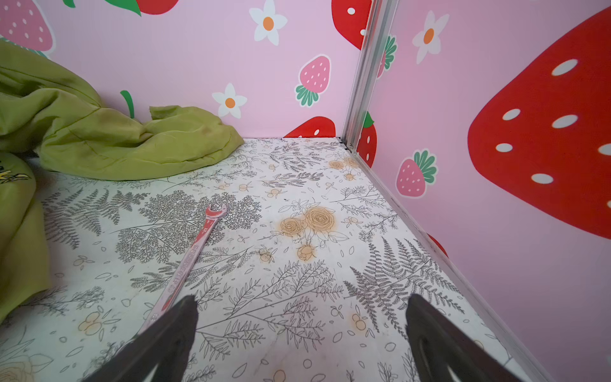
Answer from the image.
Under 20 cm from my fingertips to the fabric at pixel x=302, y=317?
Yes
I'd like to know the vertical offset, gripper frame, from my fingers' line to the cloth at pixel x=87, y=141. (Unit: cm)
Up by 1.4 cm
You're trying to reach the cloth at pixel x=87, y=141. Move left or right?
Left
Along the approach direction, how far is the cloth at pixel x=87, y=141 past the fingertips? (Unit: cm)
20.8 cm
